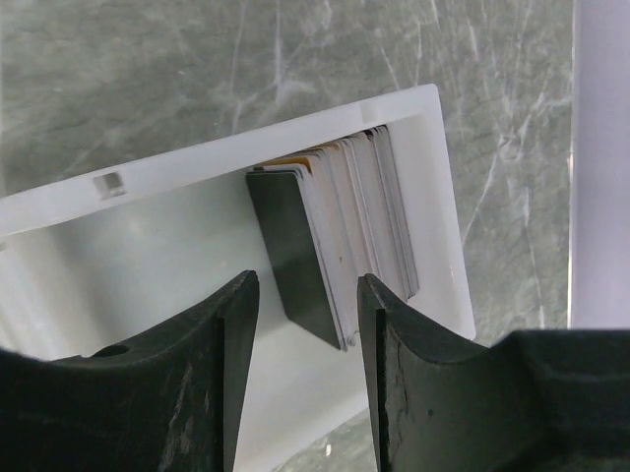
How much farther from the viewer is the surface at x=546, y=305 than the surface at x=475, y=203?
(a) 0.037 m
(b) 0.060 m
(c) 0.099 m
(b)
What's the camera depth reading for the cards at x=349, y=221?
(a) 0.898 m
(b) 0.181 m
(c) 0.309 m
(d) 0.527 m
(b)
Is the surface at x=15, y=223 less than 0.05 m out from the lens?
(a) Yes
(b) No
(b)
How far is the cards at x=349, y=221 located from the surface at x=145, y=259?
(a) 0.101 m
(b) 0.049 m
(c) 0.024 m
(a)
